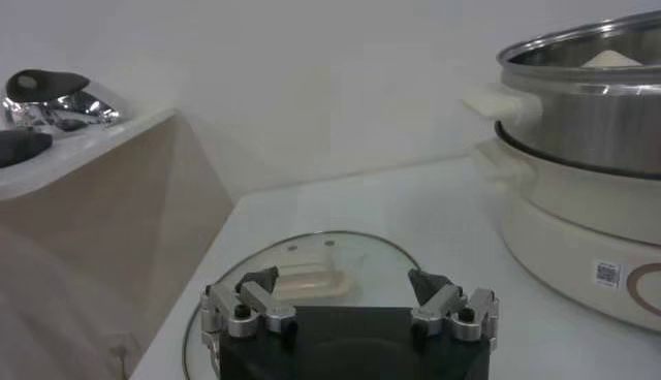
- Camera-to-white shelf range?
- 43.4 cm
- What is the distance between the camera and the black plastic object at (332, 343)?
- 11.2 cm
